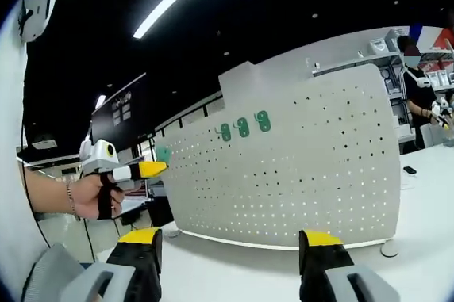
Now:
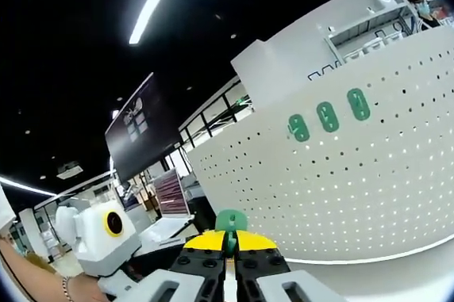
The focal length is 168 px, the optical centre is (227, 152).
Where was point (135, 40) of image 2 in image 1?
[139, 35]
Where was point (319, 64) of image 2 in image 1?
hidden
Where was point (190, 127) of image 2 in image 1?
[166, 129]
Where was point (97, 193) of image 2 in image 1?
[64, 173]
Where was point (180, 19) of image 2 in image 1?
[183, 26]
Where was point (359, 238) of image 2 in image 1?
[266, 223]
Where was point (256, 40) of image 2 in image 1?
[246, 62]
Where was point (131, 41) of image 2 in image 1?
[135, 36]
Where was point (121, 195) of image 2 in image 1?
hidden
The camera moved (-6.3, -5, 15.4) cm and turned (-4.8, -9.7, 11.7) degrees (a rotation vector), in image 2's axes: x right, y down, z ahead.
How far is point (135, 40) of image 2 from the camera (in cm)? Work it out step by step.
Same point in image 1: (139, 35)
Lens distortion: too large to triangulate
Depth ≈ 133.3 cm
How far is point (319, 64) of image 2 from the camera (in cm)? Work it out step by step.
Same point in image 1: hidden, so can't triangulate
Depth ≈ 203.6 cm
